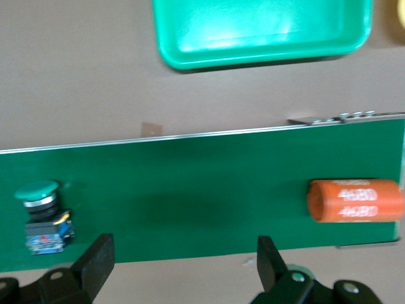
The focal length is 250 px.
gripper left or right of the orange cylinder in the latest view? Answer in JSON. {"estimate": "left"}
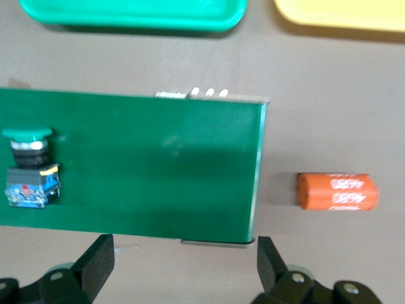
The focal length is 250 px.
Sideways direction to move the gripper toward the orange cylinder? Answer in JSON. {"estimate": "right"}
